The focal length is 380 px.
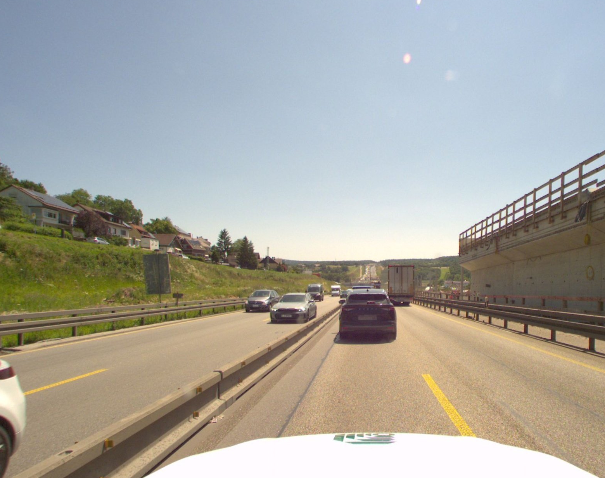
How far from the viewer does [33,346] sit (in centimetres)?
375

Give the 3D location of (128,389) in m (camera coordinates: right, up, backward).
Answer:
(-2.73, -2.41, -6.26)

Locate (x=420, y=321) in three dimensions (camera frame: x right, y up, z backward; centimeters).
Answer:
(602, -405, -1796)

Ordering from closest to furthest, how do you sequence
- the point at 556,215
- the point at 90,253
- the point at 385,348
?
the point at 385,348
the point at 556,215
the point at 90,253

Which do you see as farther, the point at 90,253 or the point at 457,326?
the point at 90,253

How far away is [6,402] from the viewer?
322 cm

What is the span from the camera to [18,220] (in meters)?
70.5

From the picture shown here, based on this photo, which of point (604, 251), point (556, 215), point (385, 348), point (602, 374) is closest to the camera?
point (602, 374)

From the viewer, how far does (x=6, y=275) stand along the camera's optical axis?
32491mm

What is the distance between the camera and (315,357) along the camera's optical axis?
8.47 metres

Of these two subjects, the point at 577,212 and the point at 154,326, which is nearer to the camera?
the point at 577,212

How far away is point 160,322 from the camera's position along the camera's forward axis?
19.3 metres

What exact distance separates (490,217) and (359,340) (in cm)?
1823

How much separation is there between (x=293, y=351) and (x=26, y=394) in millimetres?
6399

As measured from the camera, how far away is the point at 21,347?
3.67 m

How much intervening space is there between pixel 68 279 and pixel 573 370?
41.2 metres

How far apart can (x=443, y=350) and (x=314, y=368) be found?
3.71 m

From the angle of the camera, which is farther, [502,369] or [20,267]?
[20,267]

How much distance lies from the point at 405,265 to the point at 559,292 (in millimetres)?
18968

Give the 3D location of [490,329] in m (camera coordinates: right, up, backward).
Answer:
(7.37, -3.43, -13.43)

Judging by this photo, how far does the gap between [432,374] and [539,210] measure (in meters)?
14.9

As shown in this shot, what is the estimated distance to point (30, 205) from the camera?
78182mm

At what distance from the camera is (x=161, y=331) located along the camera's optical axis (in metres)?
15.4
